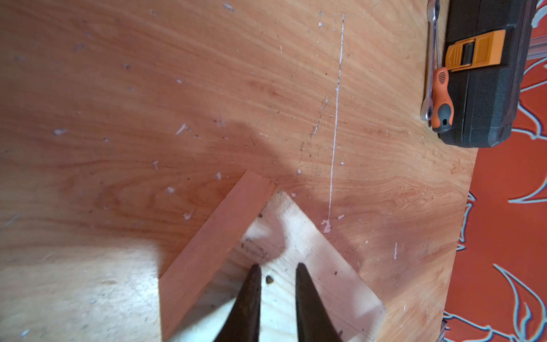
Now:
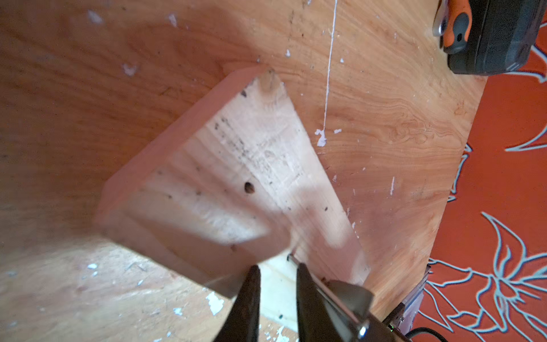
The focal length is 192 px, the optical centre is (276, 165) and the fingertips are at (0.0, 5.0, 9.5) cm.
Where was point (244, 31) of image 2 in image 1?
[267, 167]
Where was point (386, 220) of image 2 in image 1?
[392, 283]
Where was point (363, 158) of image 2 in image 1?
[365, 233]
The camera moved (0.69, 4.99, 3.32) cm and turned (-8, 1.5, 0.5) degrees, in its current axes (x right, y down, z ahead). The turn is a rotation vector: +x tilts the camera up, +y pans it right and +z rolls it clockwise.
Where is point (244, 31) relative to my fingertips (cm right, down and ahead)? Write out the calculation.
Match in image 1: (267, 167)
Lens distortion: small, but non-square pixels can throw off triangulation
Estimated depth ~ 10.4 cm
Right of the camera ~ -1.7 cm
Down from the camera ~ -6.8 cm
From the fingertips = (right, down, depth) - fingertips = (-1.7, -6.8, 10.4) - (0.0, 5.0, 9.5) = (-1.7, -11.8, 0.9) cm
If I closed now, would that point be between the fingertips? no
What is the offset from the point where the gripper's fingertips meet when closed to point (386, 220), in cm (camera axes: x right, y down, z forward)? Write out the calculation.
Match in image 1: (392, 283)
Lens distortion: small, but non-square pixels can throw off triangulation
Estimated depth ~ 29.1 cm
Right of the camera ~ 16.6 cm
Down from the camera ~ 7.8 cm
From the fingertips = (right, down, depth) - fingertips = (16.6, 7.8, 29.1) - (0.0, 5.0, 9.5) = (16.6, 2.8, 19.6) cm
If I closed now, would that point be between the fingertips? no
